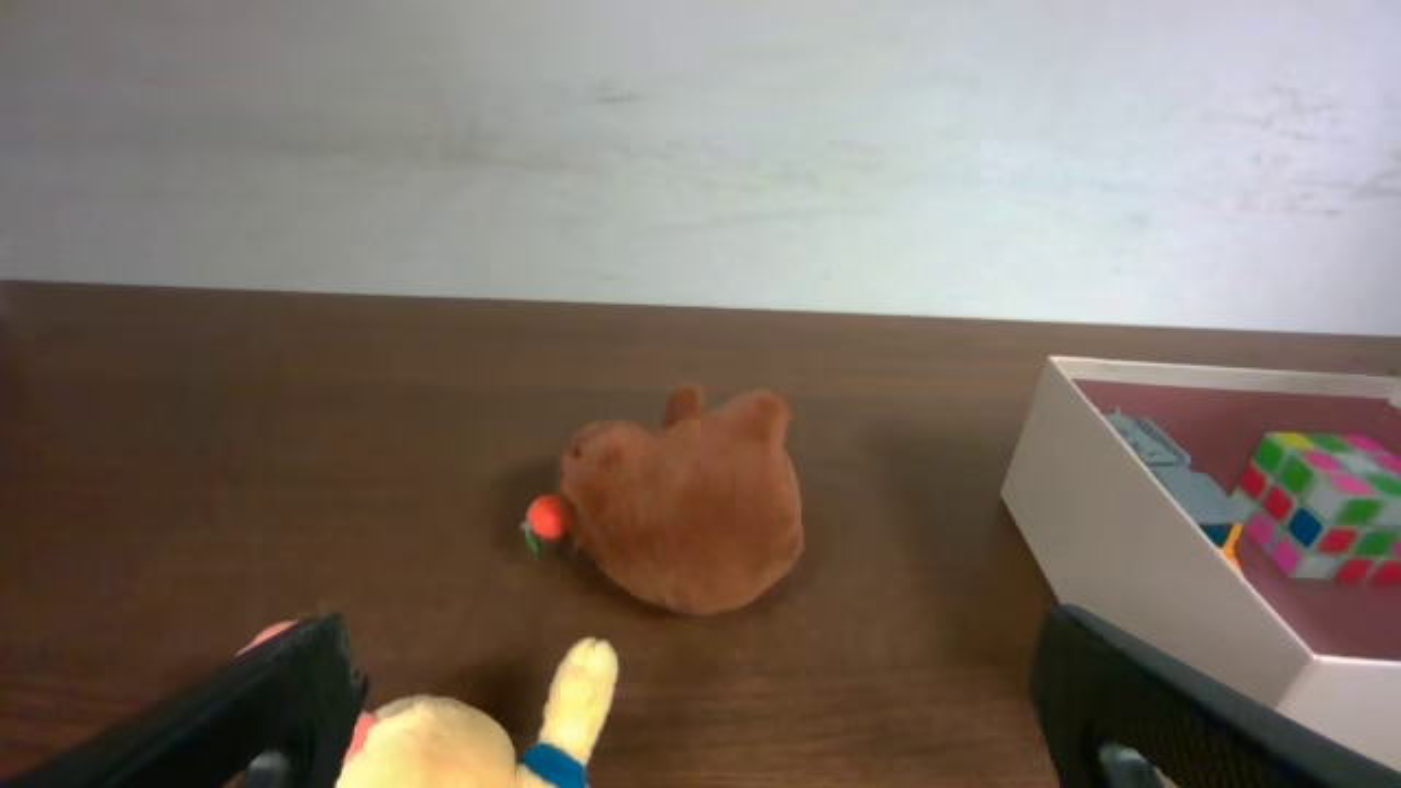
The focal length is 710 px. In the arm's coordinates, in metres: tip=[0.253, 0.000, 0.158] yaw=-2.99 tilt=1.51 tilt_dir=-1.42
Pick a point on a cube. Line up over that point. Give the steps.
Cube: pixel (1321, 480)
Where the gripper would land: below the image
Gap right in the image ≈ 0.315 m
Gap up in the image ≈ 0.217 m
Image right, in the arm's axes = (cos(yaw), sin(yaw)) = (cos(-2.99), sin(-2.99)) = (-0.989, -0.151)
Image up, in the arm's axes = (-sin(yaw), cos(yaw)) = (0.151, -0.989)
Move = gap right × image right + gap up × image up = 0.315 × (-0.989, -0.151) + 0.217 × (0.151, -0.989) = (-0.279, -0.262) m
New position = tip + move = (0.253, 0.000) + (-0.279, -0.262) = (-0.026, -0.262) m
Distance to move = √((-0.279)² + (-0.262)²) = 0.383 m
Lined up before moving (within 0.02 m)? 0.383 ≥ 0.02, so no
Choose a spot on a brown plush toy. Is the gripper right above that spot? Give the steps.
Brown plush toy: pixel (679, 511)
Where the gripper would land: below the image
Gap right in the image ≈ -0.002 m
Gap up in the image ≈ 0.168 m
Image right, in the arm's axes = (cos(yaw), sin(yaw)) = (cos(-2.99), sin(-2.99)) = (-0.989, -0.151)
Image up, in the arm's axes = (-sin(yaw), cos(yaw)) = (0.151, -0.989)
Move = gap right × image right + gap up × image up = -0.002 × (-0.989, -0.151) + 0.168 × (0.151, -0.989) = (0.027, -0.166) m
New position = tip + move = (0.253, 0.000) + (0.027, -0.166) = (0.280, -0.166) m
Distance to move = √(0.027² + (-0.166)²) = 0.168 m
Lined up (within 0.02 m)? 0.168 ≥ 0.02, so no
